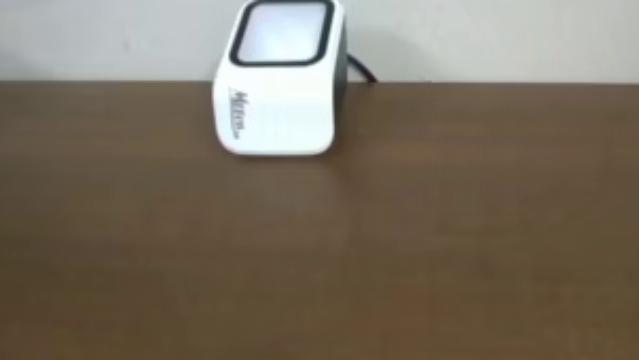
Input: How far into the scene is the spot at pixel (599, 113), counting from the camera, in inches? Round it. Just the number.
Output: 21
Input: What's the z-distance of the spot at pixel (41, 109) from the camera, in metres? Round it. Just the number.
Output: 0.66
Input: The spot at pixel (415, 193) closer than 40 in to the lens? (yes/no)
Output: yes
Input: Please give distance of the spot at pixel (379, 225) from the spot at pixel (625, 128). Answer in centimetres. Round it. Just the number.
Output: 23
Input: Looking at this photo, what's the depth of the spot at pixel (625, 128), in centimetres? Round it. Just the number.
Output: 52
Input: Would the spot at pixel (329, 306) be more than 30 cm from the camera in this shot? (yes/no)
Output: yes
